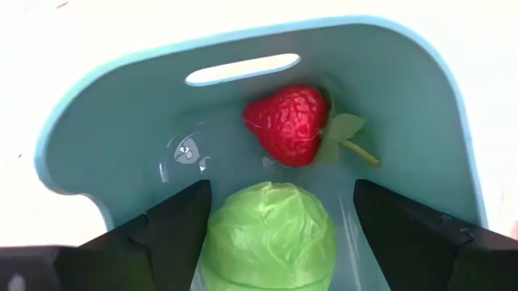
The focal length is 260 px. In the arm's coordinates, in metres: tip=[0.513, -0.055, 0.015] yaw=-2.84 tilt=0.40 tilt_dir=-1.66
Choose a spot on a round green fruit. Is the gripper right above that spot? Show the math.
Round green fruit: pixel (267, 234)
Where the gripper would land: (285, 193)
Error right in the image: about -0.011 m
Error up in the image: about -0.009 m
Image right, in the arm's axes = (cos(yaw), sin(yaw)) = (cos(-2.84), sin(-2.84)) = (-0.955, -0.297)
Image up, in the arm's axes = (-sin(yaw), cos(yaw)) = (0.297, -0.955)
Move = error right * image right + error up * image up = -0.011 * (-0.955, -0.297) + (-0.009) * (0.297, -0.955) = (0.008, 0.012) m
New position = tip + move = (0.513, -0.055) + (0.008, 0.012) = (0.521, -0.043) m
Length of the move = sqrt(0.008^2 + 0.012^2) = 0.014 m
Lined up (within 0.02 m)? 0.014 < 0.02, so yes
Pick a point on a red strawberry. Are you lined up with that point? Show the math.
Red strawberry: pixel (288, 122)
Where the gripper would land: (285, 193)
Error right in the image: about -0.002 m
Error up in the image: about 0.029 m
Image right, in the arm's axes = (cos(yaw), sin(yaw)) = (cos(-2.84), sin(-2.84)) = (-0.955, -0.297)
Image up, in the arm's axes = (-sin(yaw), cos(yaw)) = (0.297, -0.955)
Move = error right * image right + error up * image up = -0.002 * (-0.955, -0.297) + 0.029 * (0.297, -0.955) = (0.011, -0.027) m
New position = tip + move = (0.513, -0.055) + (0.011, -0.027) = (0.524, -0.082) m
Length of the move = sqrt(0.011^2 + (-0.027)^2) = 0.029 m
Lined up (within 0.02 m)? 0.029 >= 0.02, so no
